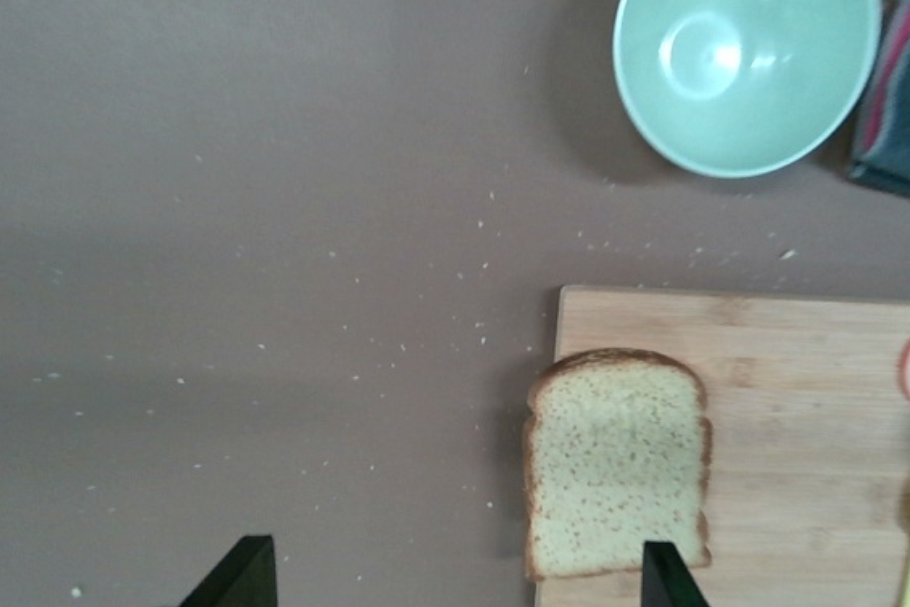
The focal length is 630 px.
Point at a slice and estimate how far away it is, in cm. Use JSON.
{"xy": [617, 446], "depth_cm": 35.7}
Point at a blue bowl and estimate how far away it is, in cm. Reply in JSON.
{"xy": [746, 42], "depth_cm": 31.3}
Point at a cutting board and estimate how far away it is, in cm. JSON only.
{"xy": [820, 438], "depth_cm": 37.8}
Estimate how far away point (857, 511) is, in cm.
39.2
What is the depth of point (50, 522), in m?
0.398
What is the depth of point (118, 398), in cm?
37.6
